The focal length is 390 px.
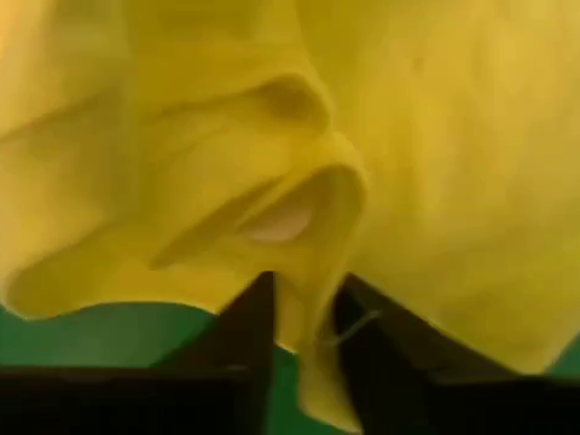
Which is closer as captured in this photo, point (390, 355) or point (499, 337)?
point (390, 355)

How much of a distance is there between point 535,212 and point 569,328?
0.114 ft

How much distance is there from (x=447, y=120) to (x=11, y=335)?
15.9 cm

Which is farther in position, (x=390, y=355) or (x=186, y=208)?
(x=186, y=208)

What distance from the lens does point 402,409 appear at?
0.064 m

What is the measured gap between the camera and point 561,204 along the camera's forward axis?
115 millimetres

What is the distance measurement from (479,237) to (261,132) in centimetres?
6.8

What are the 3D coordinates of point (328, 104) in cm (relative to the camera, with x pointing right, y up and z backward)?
(1.0, 3.1, -11.1)

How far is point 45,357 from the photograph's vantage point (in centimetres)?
12.9

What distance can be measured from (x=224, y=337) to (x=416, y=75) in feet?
0.295

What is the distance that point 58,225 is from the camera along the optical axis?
9.7 cm

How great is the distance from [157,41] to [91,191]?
0.043m

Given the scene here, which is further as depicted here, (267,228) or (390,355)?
(267,228)

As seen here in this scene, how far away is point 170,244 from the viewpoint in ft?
0.361

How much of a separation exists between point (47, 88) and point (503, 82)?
12.1 centimetres

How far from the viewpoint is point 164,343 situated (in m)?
0.126

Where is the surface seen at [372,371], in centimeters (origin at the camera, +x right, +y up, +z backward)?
(1.6, -3.0, -7.6)

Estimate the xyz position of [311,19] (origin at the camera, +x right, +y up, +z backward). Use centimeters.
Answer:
(0.6, 5.5, -11.0)

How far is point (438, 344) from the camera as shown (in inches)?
2.62

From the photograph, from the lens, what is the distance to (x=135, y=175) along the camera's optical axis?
0.105m

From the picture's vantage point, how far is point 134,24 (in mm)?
97
